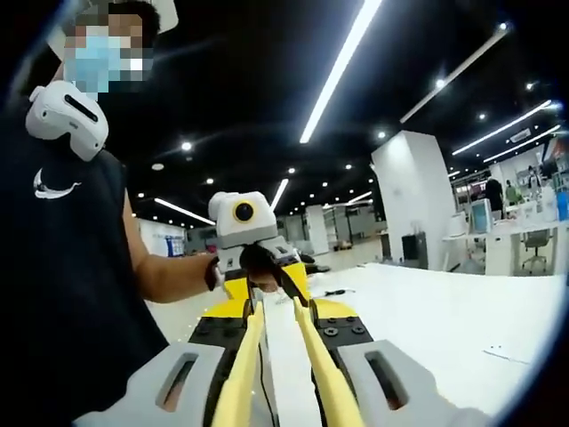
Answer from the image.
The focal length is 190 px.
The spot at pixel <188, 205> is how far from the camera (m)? Roughly 5.111 meters from the viewpoint.
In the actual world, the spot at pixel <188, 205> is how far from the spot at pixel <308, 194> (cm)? I'd say 353.1 centimeters.
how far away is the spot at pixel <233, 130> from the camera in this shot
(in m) Approximately 2.612 meters.
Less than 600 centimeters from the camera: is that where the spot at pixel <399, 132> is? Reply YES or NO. YES
